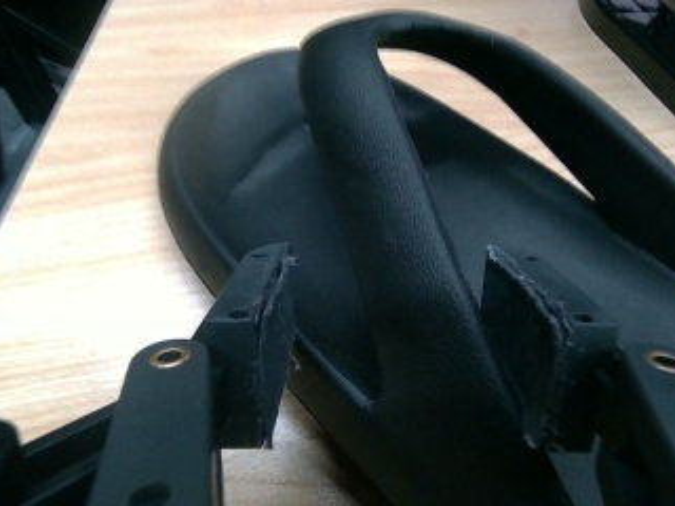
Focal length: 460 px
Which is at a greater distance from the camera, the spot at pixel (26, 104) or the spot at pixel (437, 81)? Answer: The spot at pixel (26, 104) is further.
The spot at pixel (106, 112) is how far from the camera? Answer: It's about 225 mm away.
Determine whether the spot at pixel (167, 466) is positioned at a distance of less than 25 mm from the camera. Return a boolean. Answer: false
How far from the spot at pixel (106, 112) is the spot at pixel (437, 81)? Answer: Around 168 mm.
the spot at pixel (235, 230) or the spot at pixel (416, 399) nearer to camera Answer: The spot at pixel (416, 399).
